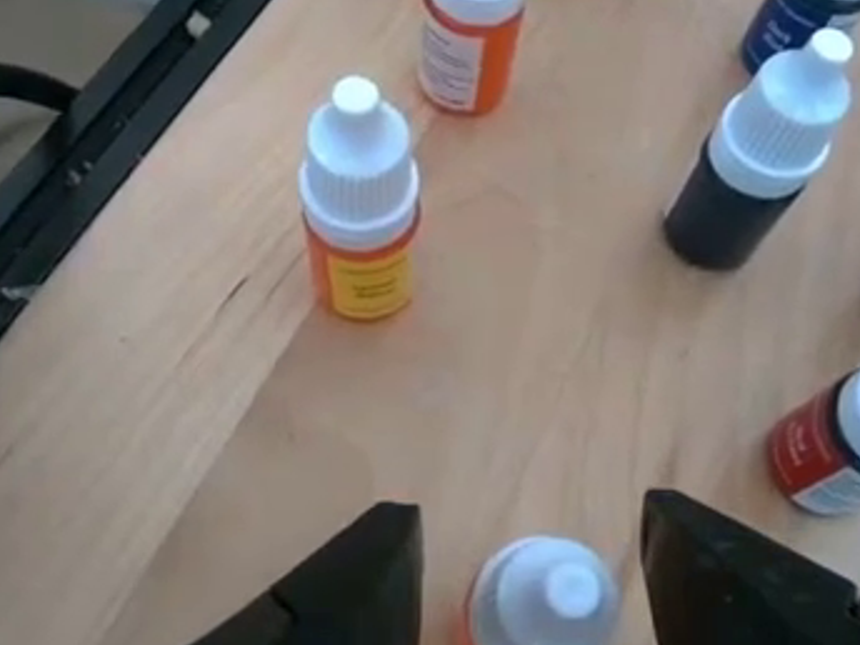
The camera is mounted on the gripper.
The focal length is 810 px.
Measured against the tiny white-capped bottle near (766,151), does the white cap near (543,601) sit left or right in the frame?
left
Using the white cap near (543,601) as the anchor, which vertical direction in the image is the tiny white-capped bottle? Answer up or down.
up
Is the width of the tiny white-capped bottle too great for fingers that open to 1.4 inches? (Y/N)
N
